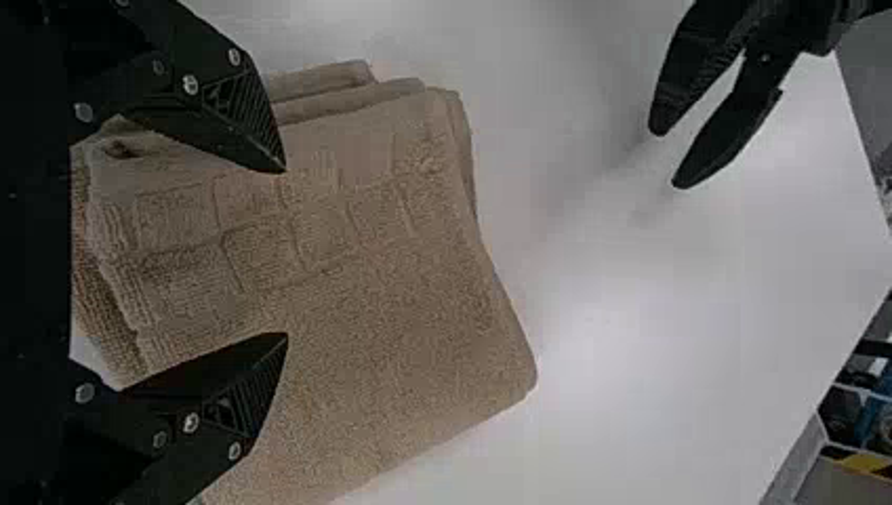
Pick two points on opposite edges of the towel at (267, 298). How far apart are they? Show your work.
Actual size ≈ 18.6 cm
Edges: (98, 346), (481, 239)
Apparent size = √((481 − 98)² + (346 − 239)²) = 398 px
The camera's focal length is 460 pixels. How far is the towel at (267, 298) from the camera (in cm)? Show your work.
Depth = focal length × actual size / apparent size = 460 × 18.6 / 398 = 21.5 cm
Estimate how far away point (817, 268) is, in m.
0.49
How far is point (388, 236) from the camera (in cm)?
23.5
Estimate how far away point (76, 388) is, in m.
0.10
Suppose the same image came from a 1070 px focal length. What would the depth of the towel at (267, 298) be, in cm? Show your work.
Depth = focal length × actual size / apparent size = 1070 × 18.6 / 398 = 50.0 cm
